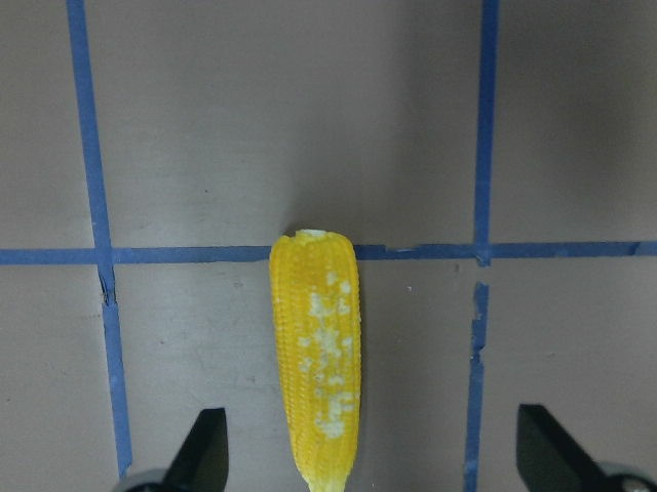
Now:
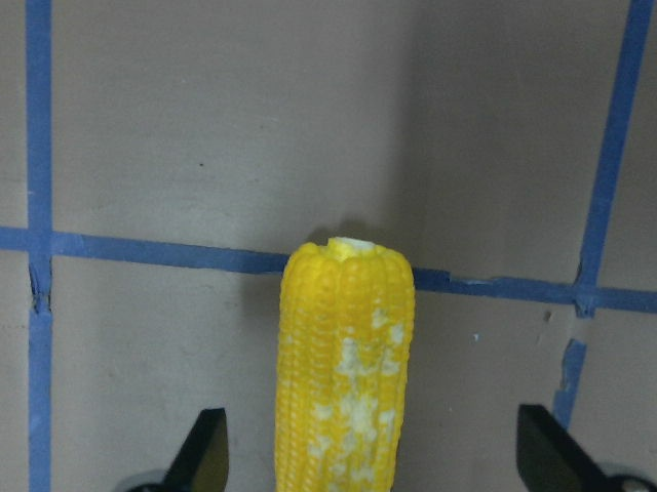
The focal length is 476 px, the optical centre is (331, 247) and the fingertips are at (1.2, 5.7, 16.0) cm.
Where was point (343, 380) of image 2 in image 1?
[314, 320]
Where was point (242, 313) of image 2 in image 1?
[247, 289]
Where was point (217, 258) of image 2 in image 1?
[224, 254]
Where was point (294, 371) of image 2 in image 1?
[283, 319]
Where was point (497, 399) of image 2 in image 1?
[431, 330]
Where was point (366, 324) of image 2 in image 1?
[324, 283]
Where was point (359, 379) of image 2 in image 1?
[325, 319]
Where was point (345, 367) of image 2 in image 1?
[314, 312]
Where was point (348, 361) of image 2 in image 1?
[316, 308]
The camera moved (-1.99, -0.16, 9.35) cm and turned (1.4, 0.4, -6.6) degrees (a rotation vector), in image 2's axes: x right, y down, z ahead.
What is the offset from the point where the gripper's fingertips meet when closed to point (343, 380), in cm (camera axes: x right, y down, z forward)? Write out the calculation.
Same point in image 1: (314, 320)
Lens distortion: small
Without the rotation = (314, 320) rotated by (-1.4, -0.4, 6.6) degrees = (302, 329)
Parallax in y = 329 - 380 = -51 px
Pixels from centre = 329 - 247 = 82 px
Depth = (focal length * move down - pixels from centre * move ahead) / parallax = (476 * (-0.16) - 82 * 9.35) / (-51) = (-76.16 - 766.7) / (-51) = -842.86 / (-51) = 16.5 cm
Right of the camera = (x - centre x) * depth / focal length = (343 - 331) * 16.5 / 476 = 0.4 cm
Down from the camera = (y - centre y) * depth / focal length = (380 - 247) * 16.5 / 476 = 4.6 cm
From the fingertips = (right, down, depth) - fingertips = (0.4, 4.6, 16.5) - (1.2, 5.7, 16.0) = (-0.8, -1.1, 0.5) cm
Between the fingers? maybe
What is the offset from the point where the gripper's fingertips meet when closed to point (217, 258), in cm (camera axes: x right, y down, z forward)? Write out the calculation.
Same point in image 1: (224, 254)
Lens distortion: small
Without the rotation = (224, 254) rotated by (-1.4, -0.4, 6.6) degrees = (220, 253)
Parallax in y = 253 - 258 = -5 px, too small to triangulate
Depth: about 20.3 cm
Right of the camera = (x - centre x) * depth / focal length = (217 - 331) * 20.3 / 476 = -4.9 cm
Down from the camera = (y - centre y) * depth / focal length = (258 - 247) * 20.3 / 476 = 0.5 cm
From the fingertips = (right, down, depth) - fingertips = (-4.9, 0.5, 20.3) - (1.2, 5.7, 16.0) = (-6.1, -5.2, 4.3) cm
Between the fingers? no
